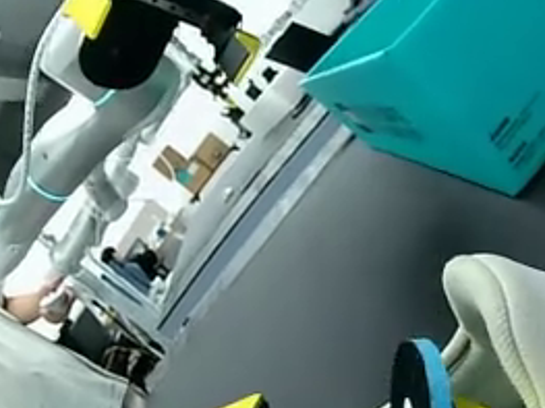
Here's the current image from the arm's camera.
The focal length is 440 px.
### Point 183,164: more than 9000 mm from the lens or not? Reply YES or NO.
NO

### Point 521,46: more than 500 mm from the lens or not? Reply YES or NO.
NO

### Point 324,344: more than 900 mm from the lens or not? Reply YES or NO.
NO

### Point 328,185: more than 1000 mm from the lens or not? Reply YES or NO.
NO

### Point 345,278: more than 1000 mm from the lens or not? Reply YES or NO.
NO

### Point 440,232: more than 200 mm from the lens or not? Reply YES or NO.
YES

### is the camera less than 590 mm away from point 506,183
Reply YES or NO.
YES

